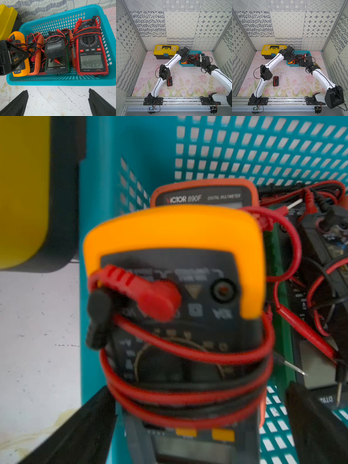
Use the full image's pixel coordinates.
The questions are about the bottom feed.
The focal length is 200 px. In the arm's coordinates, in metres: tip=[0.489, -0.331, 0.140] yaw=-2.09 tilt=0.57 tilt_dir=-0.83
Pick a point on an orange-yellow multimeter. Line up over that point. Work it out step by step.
Orange-yellow multimeter: at (175, 236)
Where the gripper would land: (202, 395)
Offset right in the picture ≈ -0.015 m
Offset up in the picture ≈ 0.063 m
Picture right, in the arm's axes = (cos(yaw), sin(yaw)) = (cos(-2.09), sin(-2.09)) = (-0.496, -0.868)
Picture up, in the arm's axes = (-sin(yaw), cos(yaw)) = (0.868, -0.496)
Move = offset right × picture right + offset up × picture up = -0.015 × (-0.496, -0.868) + 0.063 × (0.868, -0.496) = (0.062, -0.018) m
Goal = tip + move = (0.489, -0.331) + (0.062, -0.018) = (0.551, -0.349) m
Length of the move = √(0.062² + (-0.018)²) = 0.065 m
Lined up before moving (within 0.02 m)? 0.065 ≥ 0.02, so no
